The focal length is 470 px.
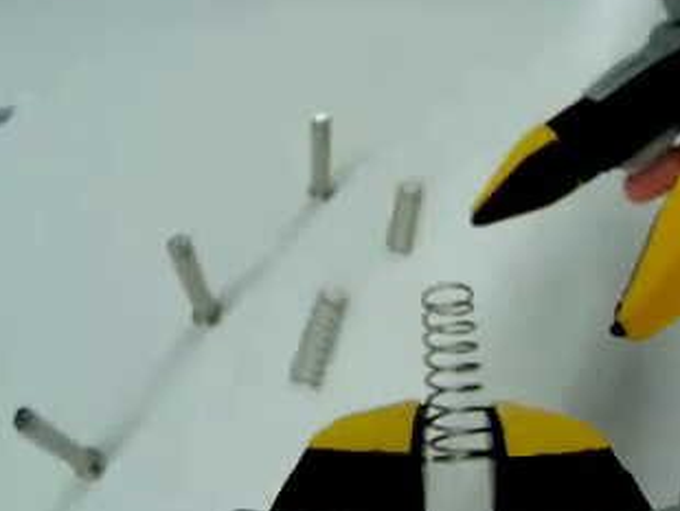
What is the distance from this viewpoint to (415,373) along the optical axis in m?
0.224

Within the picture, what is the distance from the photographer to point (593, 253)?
26.9cm

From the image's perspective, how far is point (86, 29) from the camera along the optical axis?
480mm

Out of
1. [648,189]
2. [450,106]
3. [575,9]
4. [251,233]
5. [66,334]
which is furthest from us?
[575,9]

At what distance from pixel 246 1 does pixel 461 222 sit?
1.402 feet

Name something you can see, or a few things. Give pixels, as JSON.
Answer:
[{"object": "spring", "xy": [448, 358]}]

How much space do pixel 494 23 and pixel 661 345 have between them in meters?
0.448

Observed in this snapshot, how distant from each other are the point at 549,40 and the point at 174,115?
1.430ft

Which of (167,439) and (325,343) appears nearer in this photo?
(167,439)

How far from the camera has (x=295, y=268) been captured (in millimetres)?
265

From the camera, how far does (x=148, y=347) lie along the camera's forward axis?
23.1 cm

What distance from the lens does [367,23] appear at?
480 mm

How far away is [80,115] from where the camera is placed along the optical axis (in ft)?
1.183

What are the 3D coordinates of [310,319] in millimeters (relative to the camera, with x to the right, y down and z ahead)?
(-16, 33, 238)

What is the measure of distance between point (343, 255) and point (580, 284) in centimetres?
14.3

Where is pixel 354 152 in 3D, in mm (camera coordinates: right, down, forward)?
(9, -74, 331)

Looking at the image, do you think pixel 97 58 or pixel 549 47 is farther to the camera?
pixel 549 47

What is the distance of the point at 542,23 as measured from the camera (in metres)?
0.518
